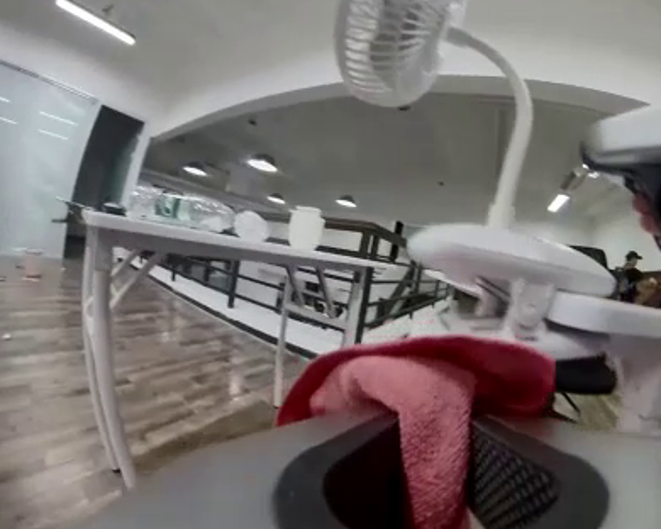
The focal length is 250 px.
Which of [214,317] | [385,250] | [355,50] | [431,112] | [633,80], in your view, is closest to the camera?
[355,50]

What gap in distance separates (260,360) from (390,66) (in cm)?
174.9

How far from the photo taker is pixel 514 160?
12.3 cm

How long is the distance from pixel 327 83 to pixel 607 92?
2092mm

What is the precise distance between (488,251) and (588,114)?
13.904 feet

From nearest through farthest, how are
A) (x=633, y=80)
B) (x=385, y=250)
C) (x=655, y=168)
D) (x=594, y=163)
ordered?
(x=655, y=168) < (x=594, y=163) < (x=633, y=80) < (x=385, y=250)

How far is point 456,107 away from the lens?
10.136 ft

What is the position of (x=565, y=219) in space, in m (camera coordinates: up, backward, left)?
(1.162, -4.230, -5.356)

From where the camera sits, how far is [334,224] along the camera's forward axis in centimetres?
182.0

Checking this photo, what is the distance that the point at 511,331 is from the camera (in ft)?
0.352

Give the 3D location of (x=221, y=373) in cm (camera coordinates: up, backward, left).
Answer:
(-57.8, -139.7, 62.5)

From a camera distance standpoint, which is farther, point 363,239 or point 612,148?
point 363,239

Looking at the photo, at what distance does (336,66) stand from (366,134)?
2709 mm

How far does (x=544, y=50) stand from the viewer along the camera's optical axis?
1.002m

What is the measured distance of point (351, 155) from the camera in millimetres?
5354

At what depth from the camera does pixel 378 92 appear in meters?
0.174

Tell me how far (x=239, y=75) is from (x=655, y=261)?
20.556ft

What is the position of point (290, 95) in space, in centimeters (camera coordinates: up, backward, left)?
(155.5, -226.9, 46.6)

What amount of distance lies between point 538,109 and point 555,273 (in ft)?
13.690

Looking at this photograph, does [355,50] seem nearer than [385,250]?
Yes

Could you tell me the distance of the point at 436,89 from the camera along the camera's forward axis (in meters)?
1.563

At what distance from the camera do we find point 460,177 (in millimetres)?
4985

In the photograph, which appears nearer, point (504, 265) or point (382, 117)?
point (504, 265)
